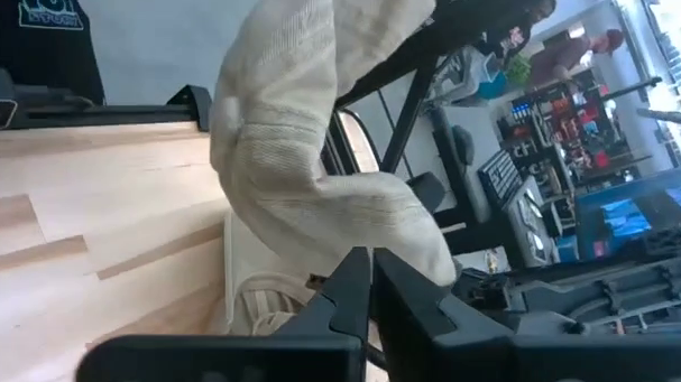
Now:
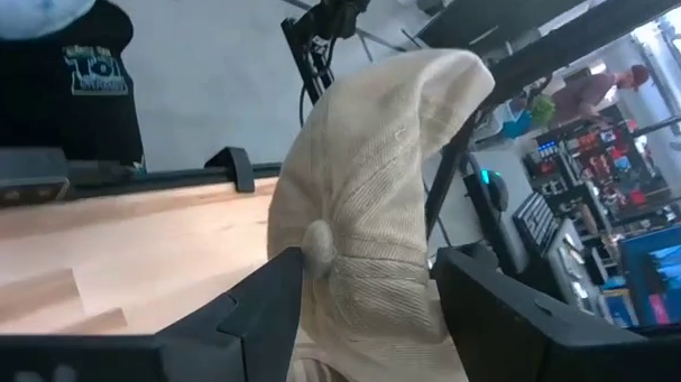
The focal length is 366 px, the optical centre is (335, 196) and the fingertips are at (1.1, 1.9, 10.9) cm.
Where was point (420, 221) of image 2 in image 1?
[326, 103]
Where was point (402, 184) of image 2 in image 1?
[308, 67]
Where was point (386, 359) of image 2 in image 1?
[290, 217]
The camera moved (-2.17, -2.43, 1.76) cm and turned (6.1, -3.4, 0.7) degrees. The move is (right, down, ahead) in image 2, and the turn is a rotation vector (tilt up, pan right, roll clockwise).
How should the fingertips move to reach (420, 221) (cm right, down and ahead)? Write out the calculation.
In image 1: (326, 103)
Lens distortion: small
With the camera's turn undone = (326, 103) rotated by (-6.1, 3.4, -0.7) degrees = (347, 144)
Disparity in y = 144 - 221 = -77 px
Pixels from centre = 144 - 196 = -52 px
Depth = (focal length * move down - pixels from centre * move ahead) / disparity = (366 * (-2.43) - (-52) * 1.76) / (-77) = (-889.38 - (-91.52)) / (-77) = -797.86 / (-77) = 10.4 cm
Right of the camera = (x - centre x) * depth / focal length = (420 - 335) * 10.4 / 366 = 2.4 cm
Down from the camera = (y - centre y) * depth / focal length = (221 - 196) * 10.4 / 366 = 0.7 cm
Offset = (right, down, depth) - fingertips = (2.4, 0.7, 10.4) - (1.1, 1.9, 10.9) = (1.3, -1.2, -0.5) cm
If I closed now, would that point be between the fingertips? maybe
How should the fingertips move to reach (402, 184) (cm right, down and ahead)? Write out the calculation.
In image 1: (308, 67)
Lens distortion: small
With the camera's turn undone = (308, 67) rotated by (-6.1, 3.4, -0.7) degrees = (329, 110)
Disparity in y = 110 - 184 = -74 px
Pixels from centre = 110 - 196 = -86 px
Depth = (focal length * move down - pixels from centre * move ahead) / disparity = (366 * (-2.43) - (-86) * 1.76) / (-74) = (-889.38 - (-151.36)) / (-74) = -738.02 / (-74) = 10.0 cm
Right of the camera = (x - centre x) * depth / focal length = (402 - 335) * 10.0 / 366 = 1.8 cm
Down from the camera = (y - centre y) * depth / focal length = (184 - 196) * 10.0 / 366 = -0.3 cm
Offset = (right, down, depth) - fingertips = (1.8, -0.3, 10.0) - (1.1, 1.9, 10.9) = (0.7, -2.2, -0.9) cm
If I closed now, would that point be between the fingertips? no
